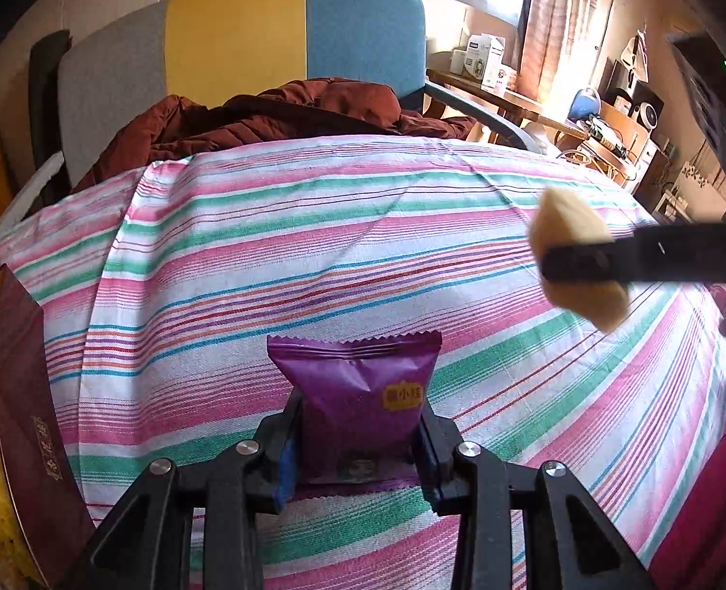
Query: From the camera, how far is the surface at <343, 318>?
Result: Looks like 0.151 m.
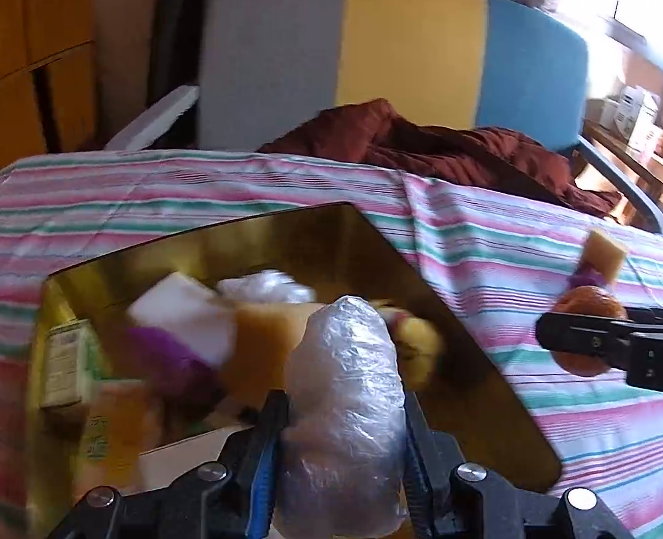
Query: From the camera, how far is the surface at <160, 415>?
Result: Looks like 0.208 m.
